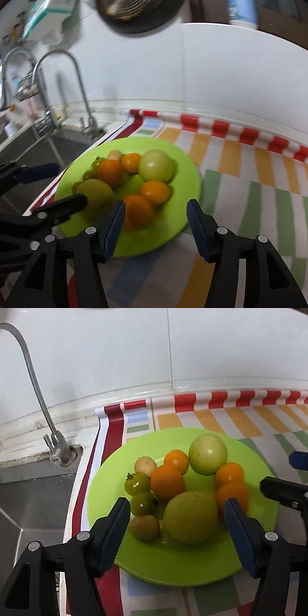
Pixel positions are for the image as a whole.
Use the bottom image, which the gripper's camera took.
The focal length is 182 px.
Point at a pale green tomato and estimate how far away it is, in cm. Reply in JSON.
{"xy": [208, 454], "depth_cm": 20.8}
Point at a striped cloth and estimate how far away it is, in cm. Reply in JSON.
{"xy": [282, 418], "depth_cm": 33.9}
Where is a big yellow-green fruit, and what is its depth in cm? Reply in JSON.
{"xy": [190, 517], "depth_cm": 13.8}
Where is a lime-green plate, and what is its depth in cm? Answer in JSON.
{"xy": [194, 563], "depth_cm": 13.9}
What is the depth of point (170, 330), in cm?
27.1
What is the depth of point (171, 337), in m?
0.281
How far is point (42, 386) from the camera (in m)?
0.278
